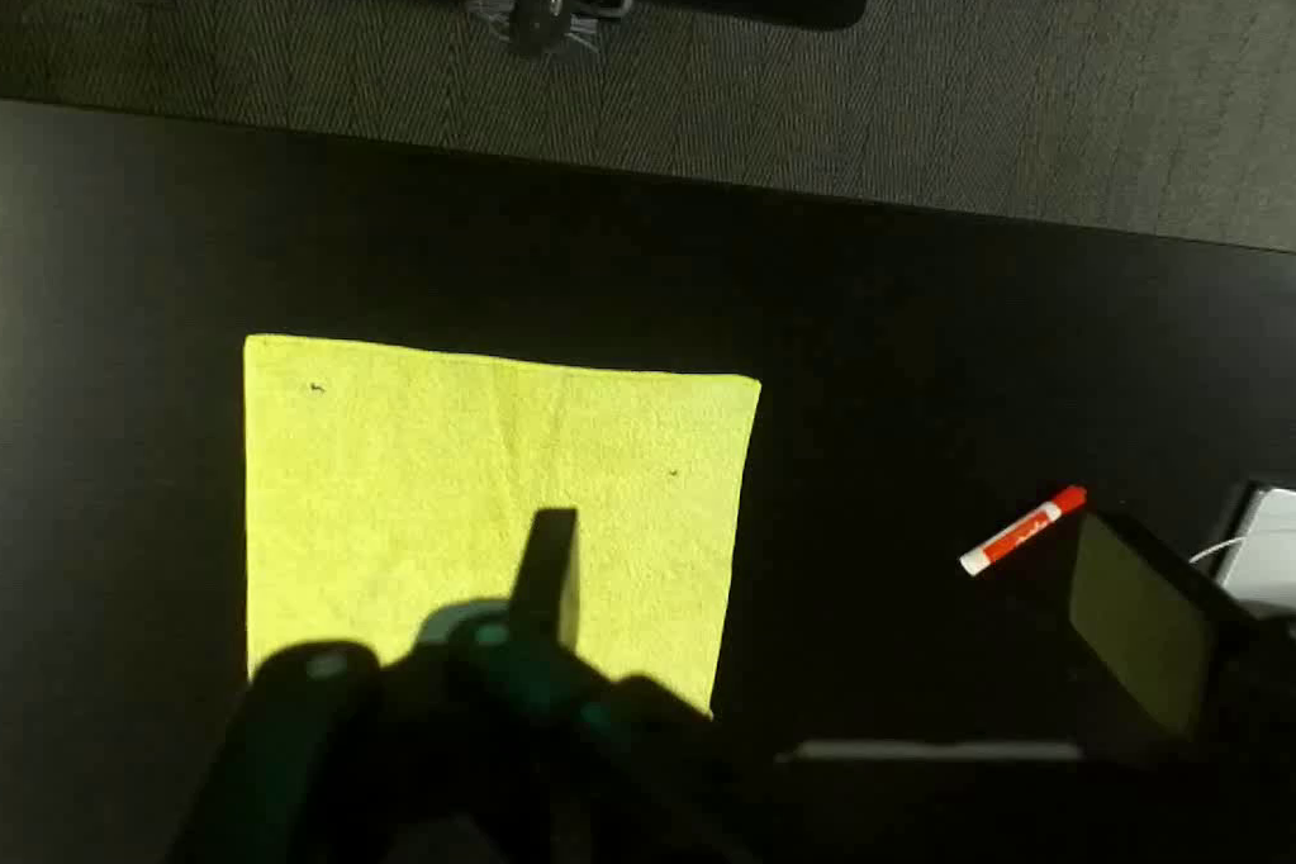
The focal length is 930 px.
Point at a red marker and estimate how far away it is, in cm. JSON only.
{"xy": [1022, 531], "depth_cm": 79.1}
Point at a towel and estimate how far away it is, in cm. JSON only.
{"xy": [409, 485], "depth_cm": 66.6}
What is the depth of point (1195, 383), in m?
0.79
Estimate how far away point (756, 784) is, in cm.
8.3
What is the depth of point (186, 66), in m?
1.22
